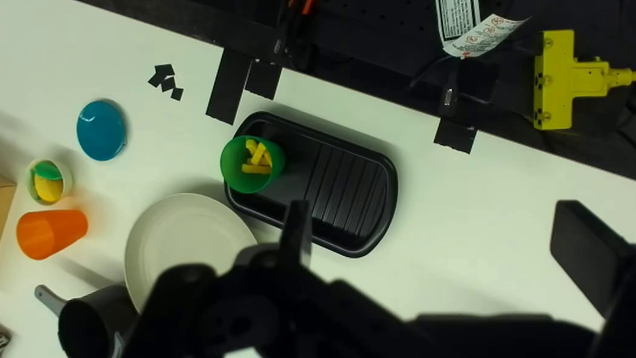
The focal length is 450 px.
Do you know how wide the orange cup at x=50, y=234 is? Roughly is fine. 69 millimetres
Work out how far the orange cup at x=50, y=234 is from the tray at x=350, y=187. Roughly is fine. 478 millimetres
